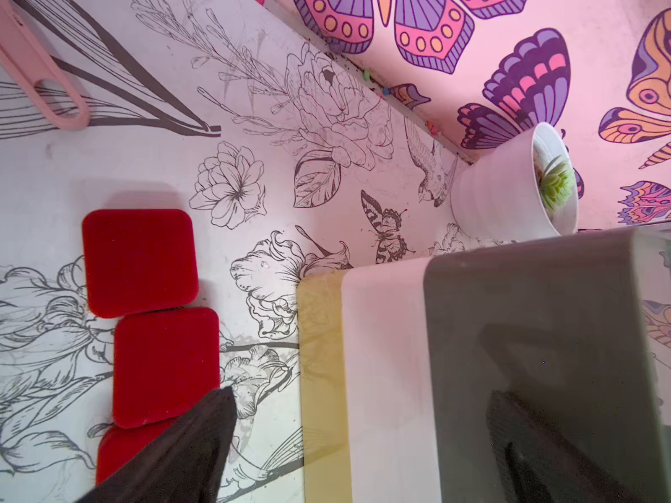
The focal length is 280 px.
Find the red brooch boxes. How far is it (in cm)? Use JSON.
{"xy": [140, 261], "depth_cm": 16.8}
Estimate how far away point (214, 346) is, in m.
0.183
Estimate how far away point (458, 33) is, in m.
0.297
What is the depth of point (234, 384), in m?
0.205
